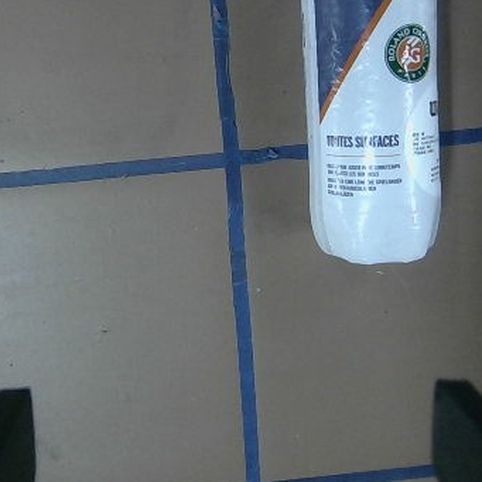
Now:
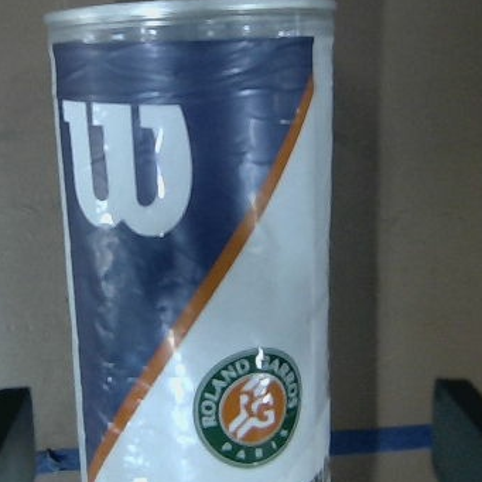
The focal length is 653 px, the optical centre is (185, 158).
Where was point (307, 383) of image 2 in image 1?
[431, 51]
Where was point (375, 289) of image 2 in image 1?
[449, 47]
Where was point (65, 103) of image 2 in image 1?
out of view
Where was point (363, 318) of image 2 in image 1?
[443, 64]
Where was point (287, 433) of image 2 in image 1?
[425, 68]
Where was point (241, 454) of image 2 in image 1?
[406, 75]
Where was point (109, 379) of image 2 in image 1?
[340, 47]
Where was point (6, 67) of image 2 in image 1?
out of view
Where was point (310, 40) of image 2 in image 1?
out of view
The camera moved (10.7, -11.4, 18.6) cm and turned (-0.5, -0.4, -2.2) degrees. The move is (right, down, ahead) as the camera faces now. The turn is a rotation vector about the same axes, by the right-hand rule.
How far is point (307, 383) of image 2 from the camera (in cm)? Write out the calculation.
Same point in image 1: (431, 51)
Lens distortion: small
Corrected for the turn = (431, 51) rotated by (0.5, 0.4, 2.2) degrees = (441, 55)
Disparity in y = 55 - 383 = -328 px
Pixels from centre = 55 - 158 = -103 px
Depth = (focal length * move down - pixels from centre * move ahead) / disparity = (653 * (-11.4) - (-103) * 18.6) / (-328) = (-7444.2 - (-1915.8)) / (-328) = -5528.4 / (-328) = 16.9 cm
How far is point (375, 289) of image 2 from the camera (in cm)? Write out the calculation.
Same point in image 1: (449, 47)
Lens distortion: small
Corrected for the turn = (449, 47) rotated by (0.5, 0.4, 2.2) degrees = (459, 51)
Disparity in y = 51 - 289 = -238 px
Pixels from centre = 51 - 158 = -107 px
Depth = (focal length * move down - pixels from centre * move ahead) / disparity = (653 * (-11.4) - (-107) * 18.6) / (-238) = (-7444.2 - (-1990.2)) / (-238) = -5454 / (-238) = 22.9 cm
